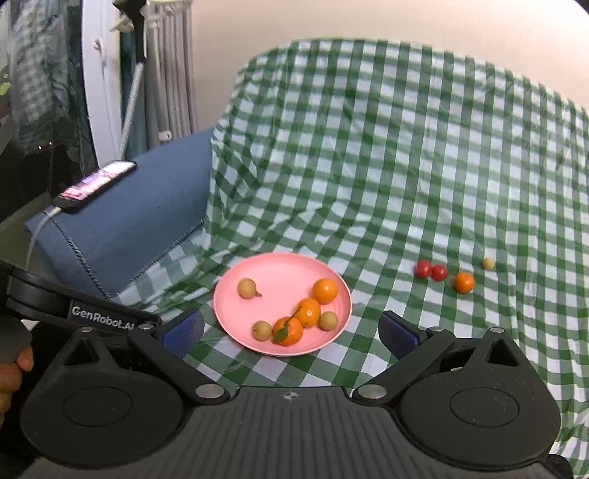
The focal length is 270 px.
Is the small yellow fruit at (487, 262) at a shallower depth than the leaf at (280, 335)? No
Give me the range from the camera to pixel (125, 59). 67.3 centimetres
how far is it the leaf at (280, 335) to the small yellow fruit at (487, 262) 44.7 centimetres
